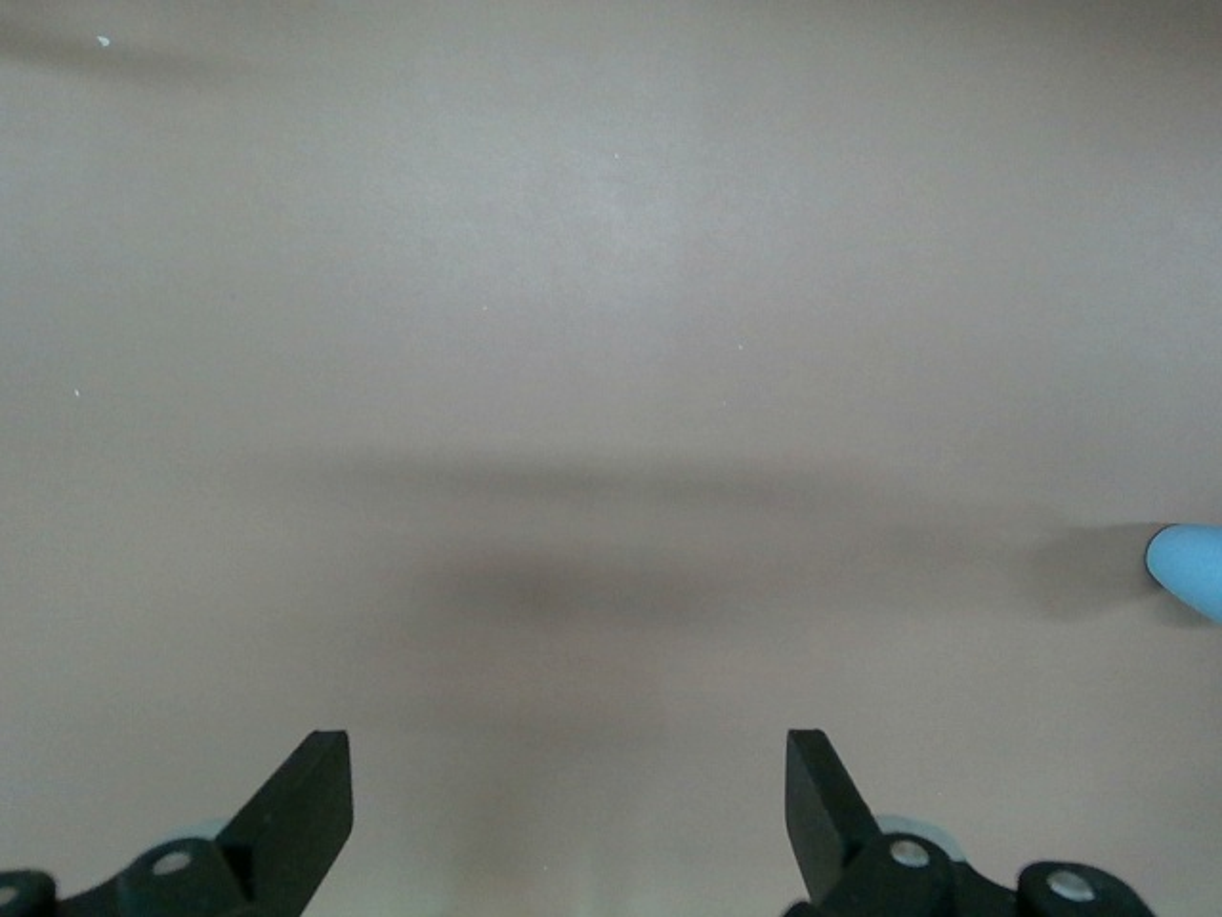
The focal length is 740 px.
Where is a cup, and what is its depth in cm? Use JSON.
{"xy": [1186, 570], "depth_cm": 57.5}
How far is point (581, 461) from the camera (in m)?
0.576
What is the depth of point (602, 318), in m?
0.550
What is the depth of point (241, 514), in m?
0.572
